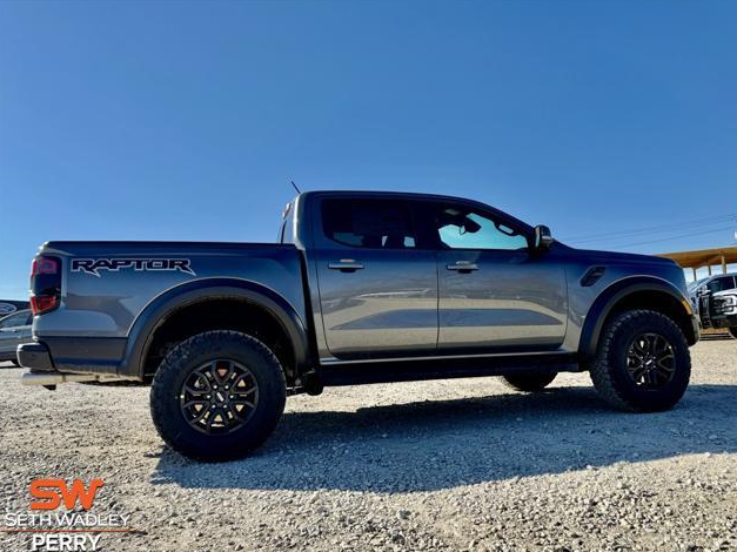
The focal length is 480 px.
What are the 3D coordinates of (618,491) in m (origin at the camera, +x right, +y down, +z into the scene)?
(1.25, 1.08, 2.40)

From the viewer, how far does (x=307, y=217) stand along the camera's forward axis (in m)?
3.82

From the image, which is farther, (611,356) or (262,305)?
(611,356)

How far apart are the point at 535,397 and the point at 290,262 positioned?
3286 millimetres

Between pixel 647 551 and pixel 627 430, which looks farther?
pixel 627 430

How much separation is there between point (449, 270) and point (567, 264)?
1.14m

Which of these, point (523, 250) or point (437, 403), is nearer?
point (523, 250)

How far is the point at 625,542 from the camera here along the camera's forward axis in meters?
1.92

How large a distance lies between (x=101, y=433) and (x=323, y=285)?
236 cm

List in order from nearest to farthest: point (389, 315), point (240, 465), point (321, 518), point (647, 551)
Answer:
1. point (647, 551)
2. point (321, 518)
3. point (240, 465)
4. point (389, 315)

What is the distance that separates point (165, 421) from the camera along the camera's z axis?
305 cm

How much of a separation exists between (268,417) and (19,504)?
4.51 ft

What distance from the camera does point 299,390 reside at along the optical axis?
3.67 meters

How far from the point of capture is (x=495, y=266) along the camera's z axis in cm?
397

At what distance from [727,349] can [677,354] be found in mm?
7748

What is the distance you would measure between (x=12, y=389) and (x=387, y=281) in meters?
6.78

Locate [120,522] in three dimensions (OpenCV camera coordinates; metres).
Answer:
(-1.16, 1.15, 2.25)

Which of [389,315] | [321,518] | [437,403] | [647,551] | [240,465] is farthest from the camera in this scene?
[437,403]

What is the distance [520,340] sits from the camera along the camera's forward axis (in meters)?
3.98

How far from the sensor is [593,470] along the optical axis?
2.72 m

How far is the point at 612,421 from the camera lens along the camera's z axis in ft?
12.8

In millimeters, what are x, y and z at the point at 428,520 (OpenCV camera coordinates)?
(270, 1103, 2160)

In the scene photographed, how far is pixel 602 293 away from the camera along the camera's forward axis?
4.24 meters
